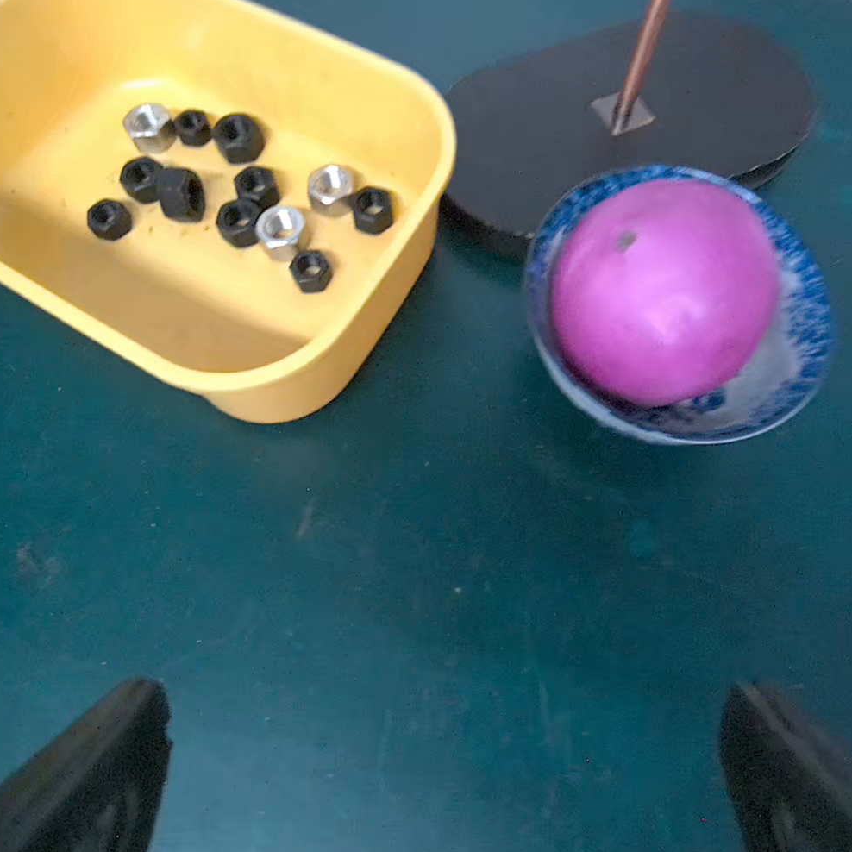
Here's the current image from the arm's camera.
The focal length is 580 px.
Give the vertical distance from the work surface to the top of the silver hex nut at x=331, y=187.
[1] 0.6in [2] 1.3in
[1] 0.6in
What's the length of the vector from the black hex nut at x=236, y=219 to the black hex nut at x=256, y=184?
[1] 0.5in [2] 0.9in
[2] 0.9in
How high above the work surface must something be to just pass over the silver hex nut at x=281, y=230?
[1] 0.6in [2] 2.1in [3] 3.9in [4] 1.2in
[1] 0.6in
